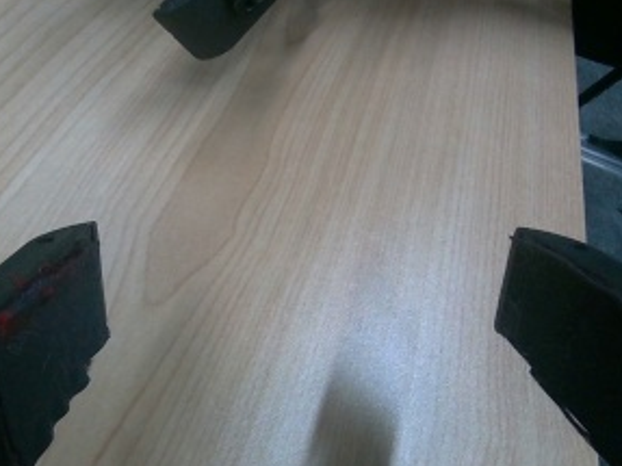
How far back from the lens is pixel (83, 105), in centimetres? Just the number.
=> 15
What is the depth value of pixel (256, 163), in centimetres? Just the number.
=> 16
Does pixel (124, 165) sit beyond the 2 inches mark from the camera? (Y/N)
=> Y
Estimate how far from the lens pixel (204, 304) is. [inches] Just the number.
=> 5
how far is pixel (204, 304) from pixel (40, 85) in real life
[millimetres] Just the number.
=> 100
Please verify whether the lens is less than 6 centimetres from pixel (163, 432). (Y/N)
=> N
